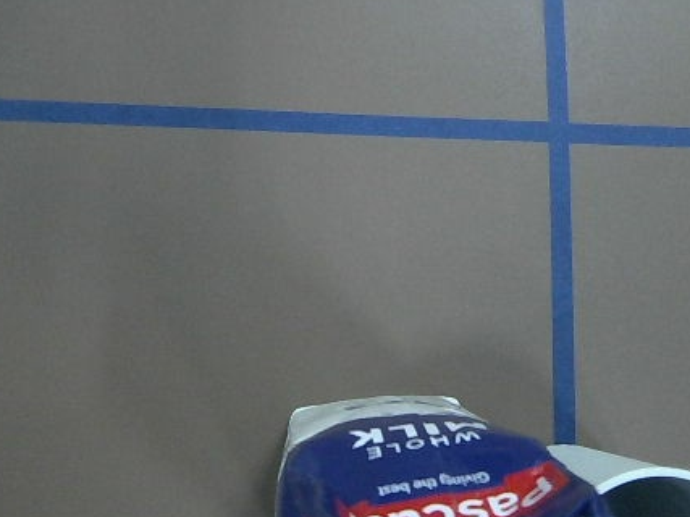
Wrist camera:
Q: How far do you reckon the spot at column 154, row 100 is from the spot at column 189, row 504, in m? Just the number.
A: 0.181
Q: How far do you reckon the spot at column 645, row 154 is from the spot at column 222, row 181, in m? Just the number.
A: 0.202
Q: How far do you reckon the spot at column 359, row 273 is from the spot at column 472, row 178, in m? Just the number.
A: 0.070
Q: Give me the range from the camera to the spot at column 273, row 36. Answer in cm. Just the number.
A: 35.5
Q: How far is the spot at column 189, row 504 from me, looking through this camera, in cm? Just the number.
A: 33.0
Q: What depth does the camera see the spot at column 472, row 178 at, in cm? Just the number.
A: 35.1
